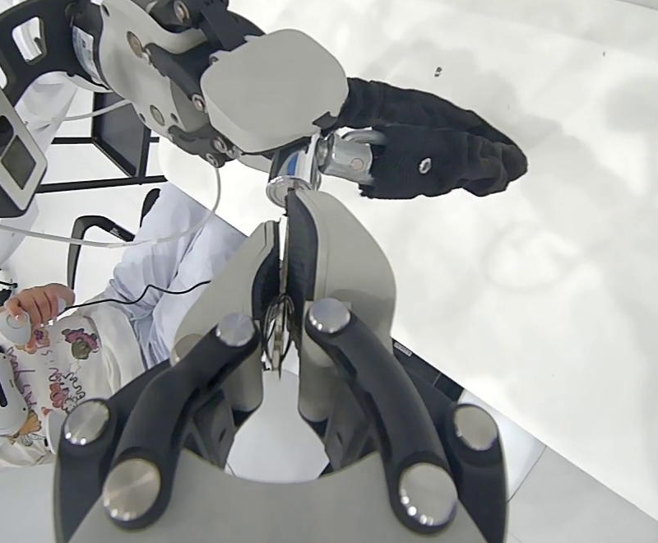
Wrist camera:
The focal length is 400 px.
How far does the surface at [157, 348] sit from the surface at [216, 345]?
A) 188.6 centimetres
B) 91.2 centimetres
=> B)
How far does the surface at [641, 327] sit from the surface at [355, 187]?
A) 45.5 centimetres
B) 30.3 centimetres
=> B)
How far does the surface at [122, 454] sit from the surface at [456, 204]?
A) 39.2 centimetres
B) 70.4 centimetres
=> A)
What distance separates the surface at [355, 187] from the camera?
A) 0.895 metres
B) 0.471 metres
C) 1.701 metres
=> B)
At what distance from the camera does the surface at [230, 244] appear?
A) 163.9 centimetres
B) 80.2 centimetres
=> B)
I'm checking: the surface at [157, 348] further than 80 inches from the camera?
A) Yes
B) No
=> B)
